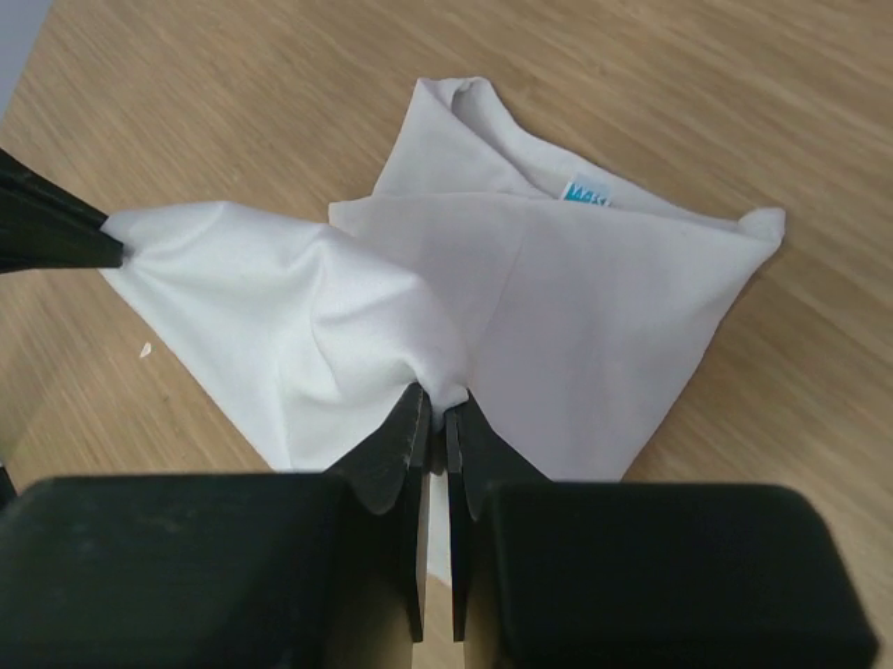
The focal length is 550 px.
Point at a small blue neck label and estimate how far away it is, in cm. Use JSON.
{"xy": [581, 188], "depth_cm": 27.0}
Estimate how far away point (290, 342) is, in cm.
19.9
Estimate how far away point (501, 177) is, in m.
0.287
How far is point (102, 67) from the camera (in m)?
0.473
